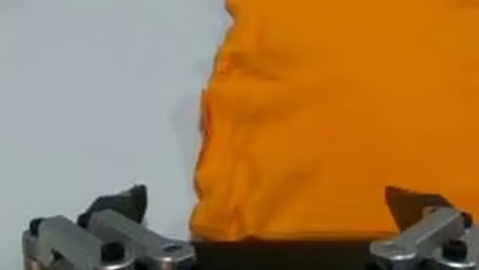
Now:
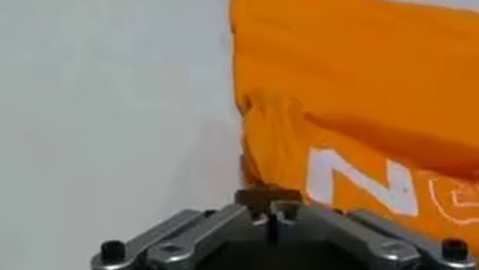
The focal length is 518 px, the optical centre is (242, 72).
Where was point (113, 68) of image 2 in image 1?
[118, 56]
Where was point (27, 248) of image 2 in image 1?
[2, 215]
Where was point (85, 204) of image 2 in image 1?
[71, 177]
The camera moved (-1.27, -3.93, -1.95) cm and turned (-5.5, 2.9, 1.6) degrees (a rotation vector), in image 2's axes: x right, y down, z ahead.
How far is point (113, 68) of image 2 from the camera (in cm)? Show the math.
Same point in image 1: (118, 56)
Lens distortion: small
With the camera's turn undone = (118, 56) rotated by (5.5, -2.9, -1.6) degrees = (88, 9)
Parallax in y = 9 - 68 = -59 px
Pixels from centre = 9 - 72 = -63 px
Depth = (focal length * move down - pixels from centre * move ahead) / parallax = (518 * (-3.93) - (-63) * (-1.95)) / (-59) = (-2035.74 - 122.85) / (-59) = -2158.59 / (-59) = 36.6 cm
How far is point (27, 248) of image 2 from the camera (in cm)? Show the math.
Same point in image 1: (2, 215)
Lens distortion: small
With the camera's turn undone = (2, 215) rotated by (5.5, -2.9, -1.6) degrees = (-21, 173)
Parallax in y = 173 - 248 = -75 px
Pixels from centre = 173 - 72 = 101 px
Depth = (focal length * move down - pixels from centre * move ahead) / parallax = (518 * (-3.93) - 101 * (-1.95)) / (-75) = (-2035.74 - (-196.95)) / (-75) = -1838.79 / (-75) = 24.5 cm
